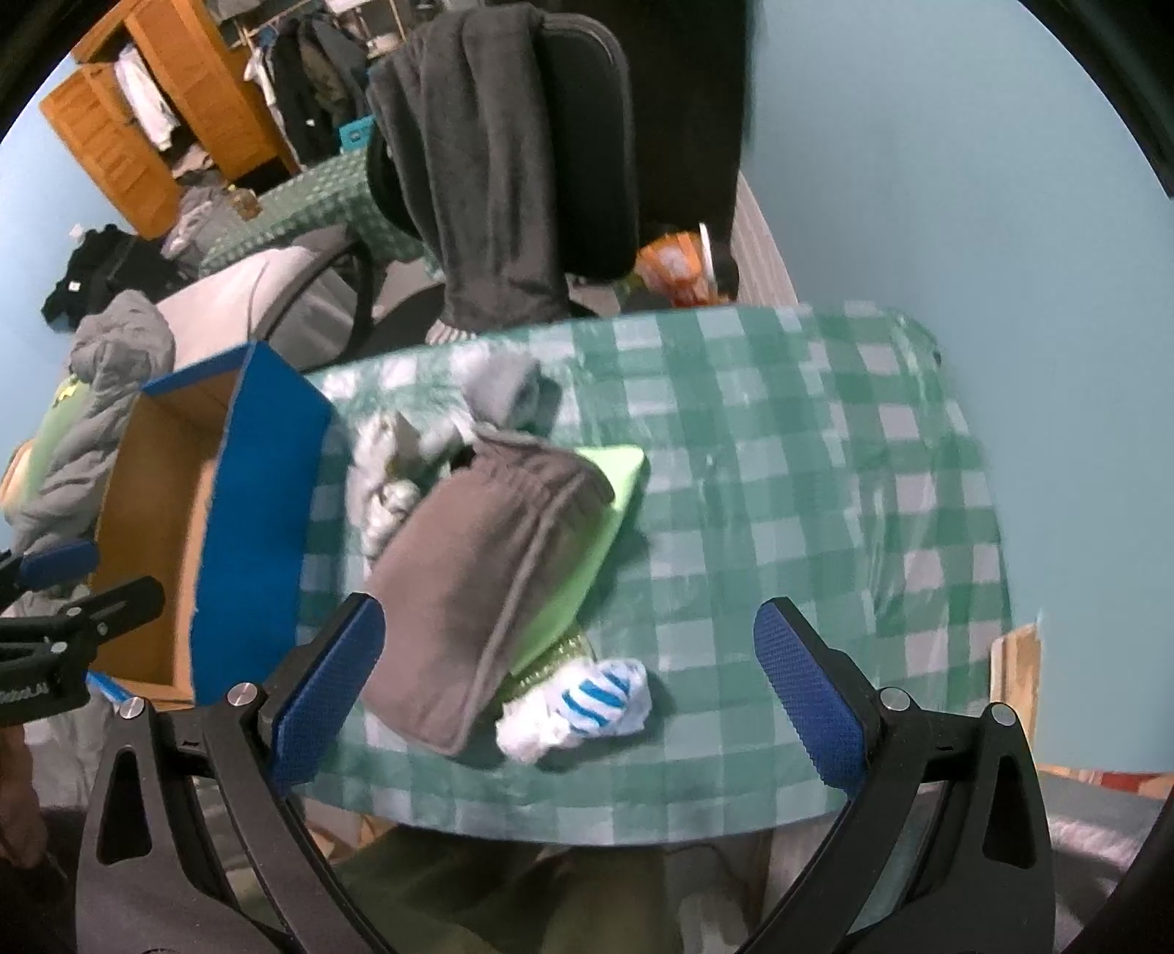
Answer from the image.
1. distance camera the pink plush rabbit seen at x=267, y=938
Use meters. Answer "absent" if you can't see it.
absent
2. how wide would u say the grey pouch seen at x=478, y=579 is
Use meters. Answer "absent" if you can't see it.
Best guess: 0.090 m.
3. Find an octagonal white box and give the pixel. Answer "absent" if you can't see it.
absent
